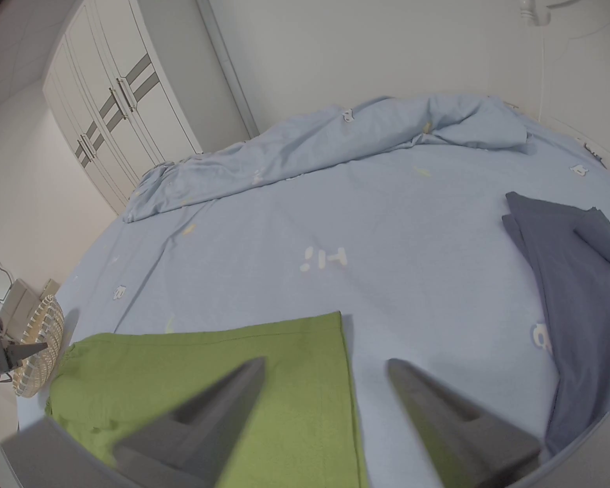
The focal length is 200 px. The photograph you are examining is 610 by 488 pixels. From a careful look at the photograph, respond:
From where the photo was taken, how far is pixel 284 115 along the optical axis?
1255 millimetres

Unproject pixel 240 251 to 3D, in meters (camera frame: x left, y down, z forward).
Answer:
(0.086, 0.009, 0.268)

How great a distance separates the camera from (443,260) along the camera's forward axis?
0.538ft

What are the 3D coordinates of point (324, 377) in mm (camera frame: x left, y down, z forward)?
(-12, 94, 125)

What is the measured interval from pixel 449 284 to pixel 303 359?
0.444 ft

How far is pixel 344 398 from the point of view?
0.11 meters

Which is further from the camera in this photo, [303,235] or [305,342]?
[303,235]

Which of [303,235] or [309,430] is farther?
[303,235]

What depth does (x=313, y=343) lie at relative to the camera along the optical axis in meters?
0.15

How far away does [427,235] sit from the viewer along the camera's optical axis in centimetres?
19.2

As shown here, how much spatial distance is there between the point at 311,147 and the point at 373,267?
12.22 inches

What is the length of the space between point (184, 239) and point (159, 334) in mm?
199

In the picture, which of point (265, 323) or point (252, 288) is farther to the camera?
point (252, 288)

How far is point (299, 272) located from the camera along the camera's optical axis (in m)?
0.21

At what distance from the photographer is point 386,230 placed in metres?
0.21

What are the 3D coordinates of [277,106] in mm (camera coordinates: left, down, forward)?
(196, -921, 1230)

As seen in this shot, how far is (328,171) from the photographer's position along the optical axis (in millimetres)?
375

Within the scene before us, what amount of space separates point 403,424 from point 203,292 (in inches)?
9.43

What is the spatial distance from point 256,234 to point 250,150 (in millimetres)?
294

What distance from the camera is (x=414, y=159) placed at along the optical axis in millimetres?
328

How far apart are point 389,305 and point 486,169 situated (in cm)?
30.5

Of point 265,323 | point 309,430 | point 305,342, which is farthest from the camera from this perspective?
point 265,323

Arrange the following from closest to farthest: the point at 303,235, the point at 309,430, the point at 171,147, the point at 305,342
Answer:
the point at 309,430 < the point at 305,342 < the point at 303,235 < the point at 171,147
